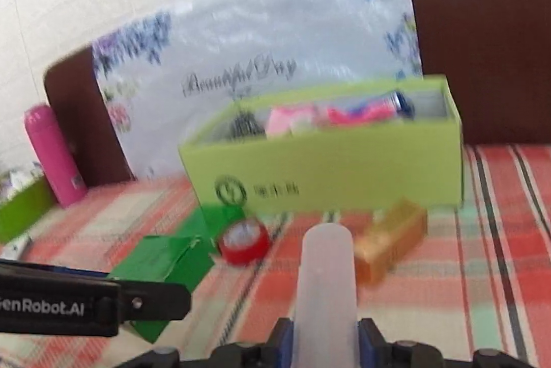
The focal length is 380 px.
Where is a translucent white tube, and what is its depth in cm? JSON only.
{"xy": [325, 282], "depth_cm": 14.5}
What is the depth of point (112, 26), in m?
0.466
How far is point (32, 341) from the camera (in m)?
0.287
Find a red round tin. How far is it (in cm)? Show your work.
Position in the image: (244, 241)
Edge pixels: (221, 254), (267, 230)
Span in pixels = √((267 - 221)² + (254 - 230)²) = 52 px
True span ≈ 4.7 cm
Distance = focal length × true span / span in pixels = 380 × 4.7 / 52 = 34.3 cm
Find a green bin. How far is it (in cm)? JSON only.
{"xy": [1, 210], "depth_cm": 47.1}
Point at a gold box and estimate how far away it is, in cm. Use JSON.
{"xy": [390, 238], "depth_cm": 28.4}
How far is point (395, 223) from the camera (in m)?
0.297
